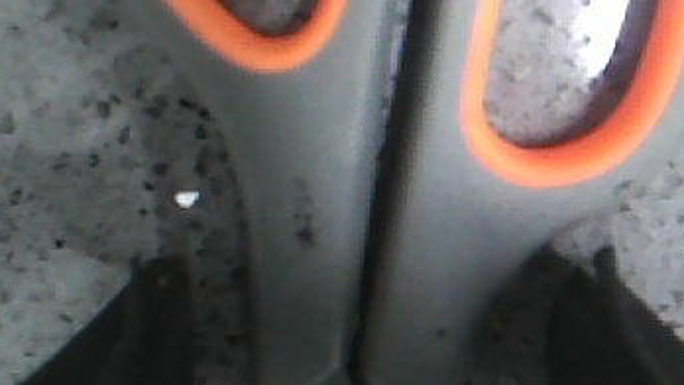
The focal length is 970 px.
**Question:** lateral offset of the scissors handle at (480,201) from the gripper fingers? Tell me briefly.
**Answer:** 1.2 cm right, roughly.

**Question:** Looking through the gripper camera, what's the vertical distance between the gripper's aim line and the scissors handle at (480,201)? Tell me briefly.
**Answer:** 1.6 cm up in the wrist view.

